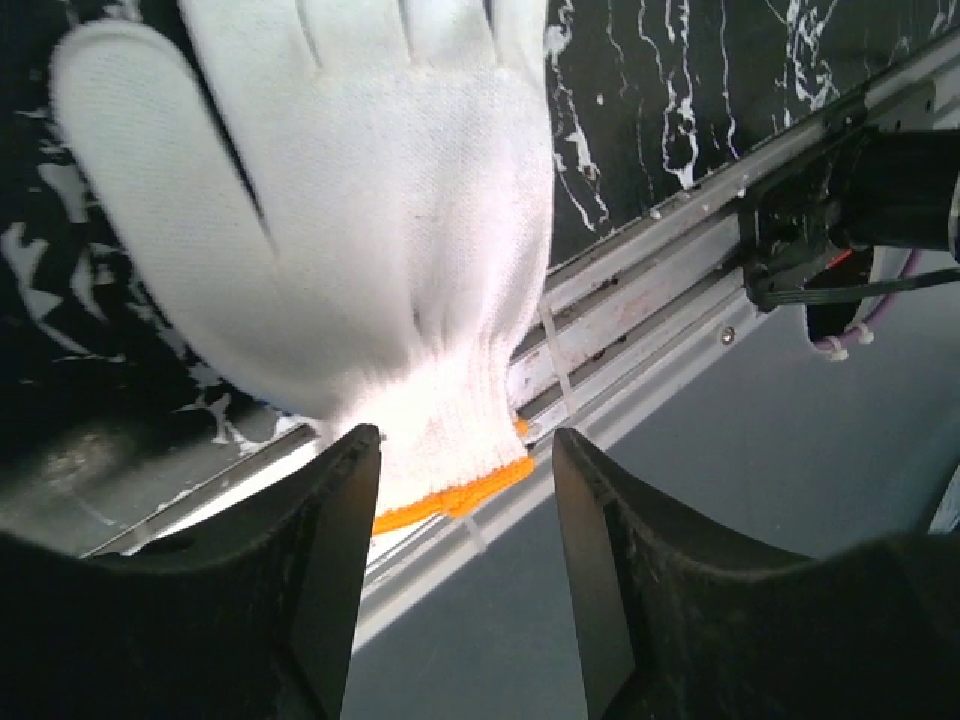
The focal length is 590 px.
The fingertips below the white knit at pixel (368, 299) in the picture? Yes.
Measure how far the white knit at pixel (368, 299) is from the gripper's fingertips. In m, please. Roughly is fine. 0.05 m.
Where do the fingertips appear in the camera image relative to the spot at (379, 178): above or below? Below.
